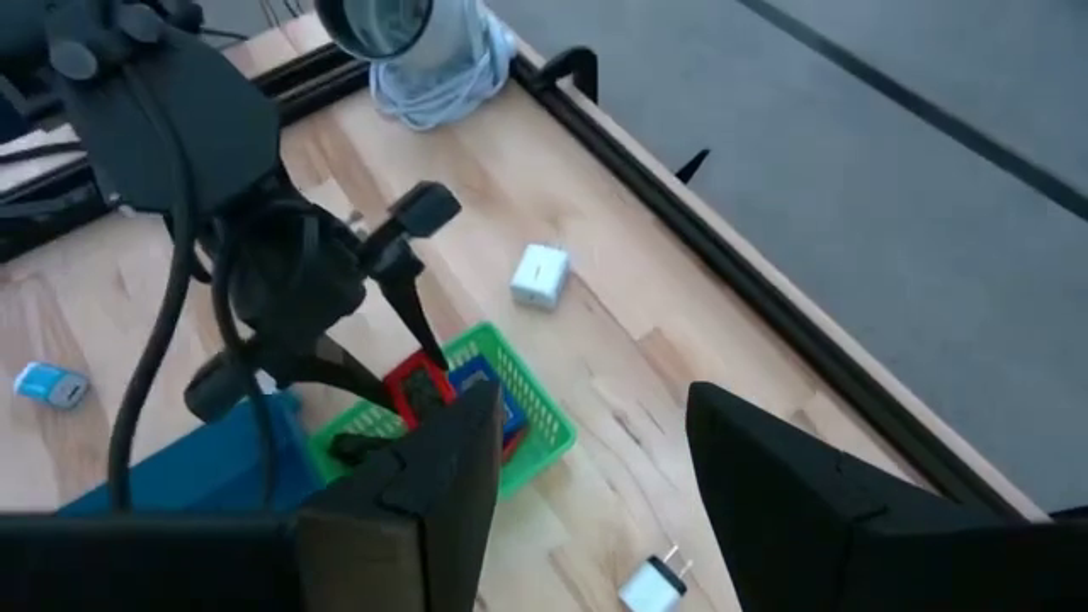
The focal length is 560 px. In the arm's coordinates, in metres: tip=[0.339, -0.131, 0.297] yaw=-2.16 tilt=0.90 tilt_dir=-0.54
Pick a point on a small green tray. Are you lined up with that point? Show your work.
Small green tray: pixel (368, 419)
Spot straight below the gripper: (592, 573)
Offset right in the picture ≈ -0.155 m
Offset up in the picture ≈ 0.096 m
Picture right, in the arm's axes = (cos(yaw), sin(yaw)) = (cos(-2.16), sin(-2.16)) = (-0.556, -0.831)
Picture up, in the arm's axes = (-sin(yaw), cos(yaw)) = (0.831, -0.556)
Move = offset right × picture right + offset up × picture up = -0.155 × (-0.556, -0.831) + 0.096 × (0.831, -0.556) = (0.166, 0.075) m
Goal = tip + move = (0.339, -0.131) + (0.166, 0.075) = (0.505, -0.056) m
Distance to move = √(0.166² + 0.075²) = 0.182 m
Lined up (within 0.02 m)? 0.182 ≥ 0.02, so no
